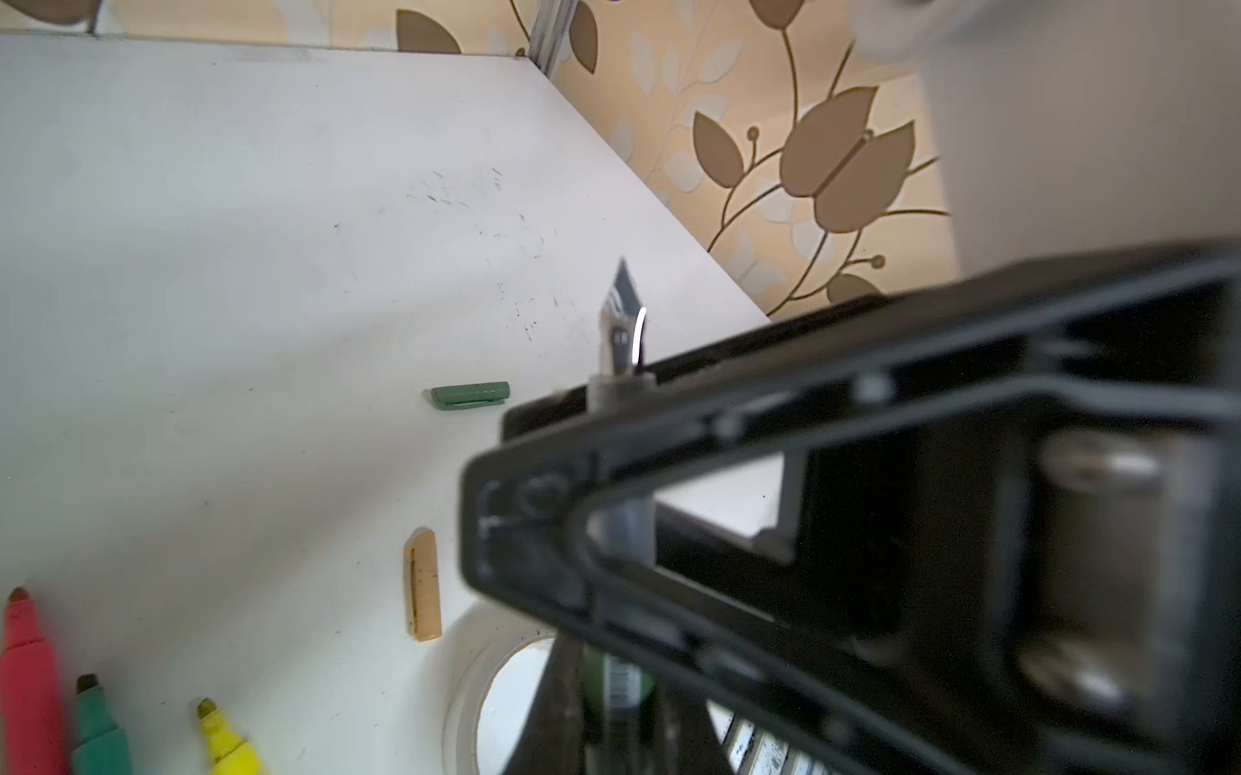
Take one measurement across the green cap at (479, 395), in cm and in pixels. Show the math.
True size ≈ 5.9 cm
Opposite edges: (430, 400), (510, 393)
Apparent size = sqrt((510 - 430)^2 + (400 - 393)^2) = 80 px
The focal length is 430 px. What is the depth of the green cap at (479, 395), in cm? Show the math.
Depth = focal length * true size / apparent size = 430 * 5.9 / 80 = 31.7 cm
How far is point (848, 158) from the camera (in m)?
0.54
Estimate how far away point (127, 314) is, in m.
0.27
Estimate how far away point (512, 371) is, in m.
0.37
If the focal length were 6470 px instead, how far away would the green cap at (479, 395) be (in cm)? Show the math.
Depth = focal length * true size / apparent size = 6470 * 5.9 / 80 = 477.2 cm
